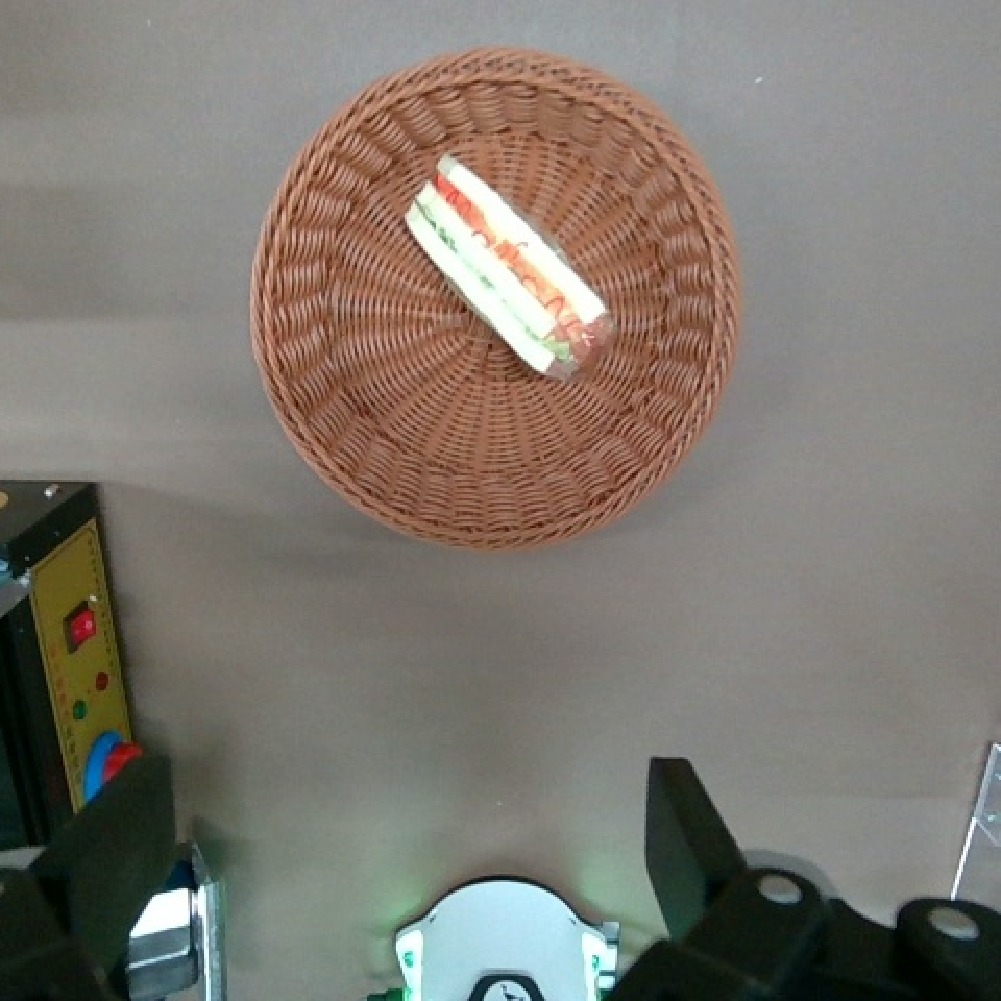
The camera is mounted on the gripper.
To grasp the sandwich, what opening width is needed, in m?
0.054 m
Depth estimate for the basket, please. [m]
0.544 m
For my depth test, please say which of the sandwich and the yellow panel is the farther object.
the yellow panel
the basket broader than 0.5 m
no
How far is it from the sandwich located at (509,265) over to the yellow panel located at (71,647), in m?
0.376 m
